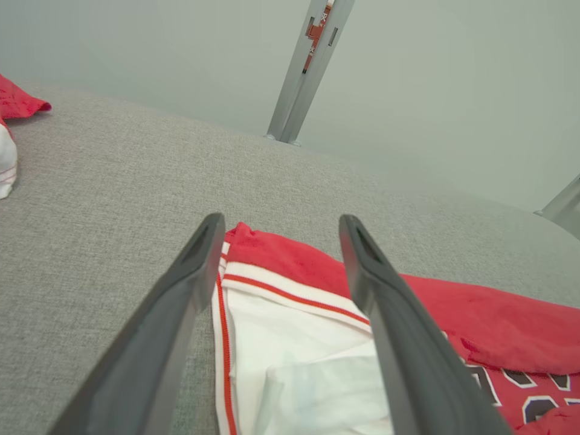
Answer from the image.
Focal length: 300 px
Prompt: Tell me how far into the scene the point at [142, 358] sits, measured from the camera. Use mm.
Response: 58 millimetres.

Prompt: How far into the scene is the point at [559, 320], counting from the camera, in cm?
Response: 26.4 centimetres.

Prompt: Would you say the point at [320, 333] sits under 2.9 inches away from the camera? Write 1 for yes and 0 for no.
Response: 0

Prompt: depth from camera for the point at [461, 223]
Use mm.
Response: 390 millimetres.

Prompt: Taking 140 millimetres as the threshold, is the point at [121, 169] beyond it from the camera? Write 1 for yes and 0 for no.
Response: 1

